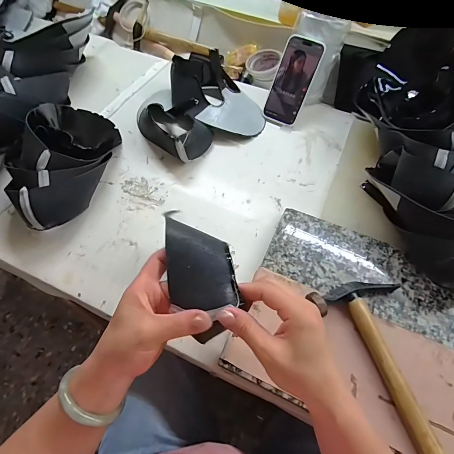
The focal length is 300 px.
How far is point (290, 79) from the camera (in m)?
0.618
